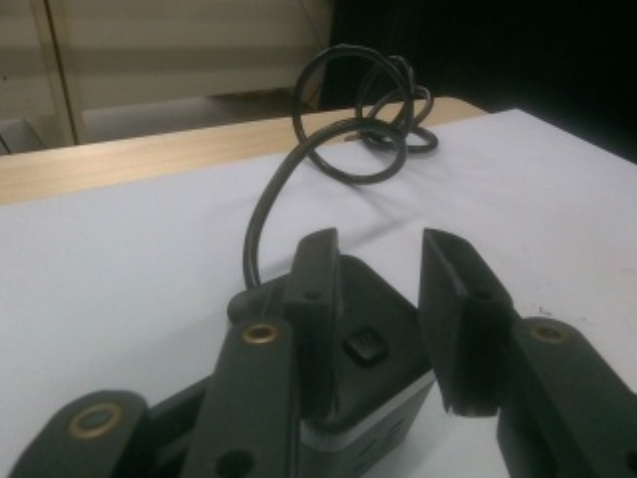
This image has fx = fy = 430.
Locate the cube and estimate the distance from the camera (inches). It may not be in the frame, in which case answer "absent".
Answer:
(x=369, y=349), 5 in
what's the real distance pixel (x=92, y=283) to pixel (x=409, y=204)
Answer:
8 in
